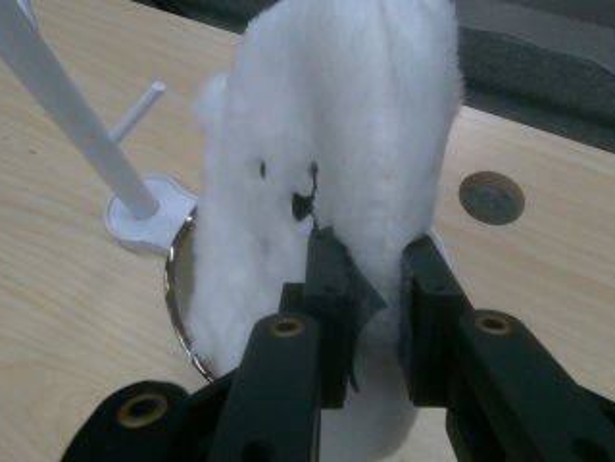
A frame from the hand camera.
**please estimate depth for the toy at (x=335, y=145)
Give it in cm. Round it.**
9 cm

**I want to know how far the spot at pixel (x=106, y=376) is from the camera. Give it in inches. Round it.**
11 in

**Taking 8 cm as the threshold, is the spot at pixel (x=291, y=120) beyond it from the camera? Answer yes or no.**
Yes

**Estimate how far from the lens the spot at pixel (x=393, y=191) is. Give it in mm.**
86 mm

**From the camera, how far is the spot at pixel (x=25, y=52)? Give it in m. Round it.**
0.20 m

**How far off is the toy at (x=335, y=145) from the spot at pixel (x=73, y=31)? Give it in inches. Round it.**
19 in

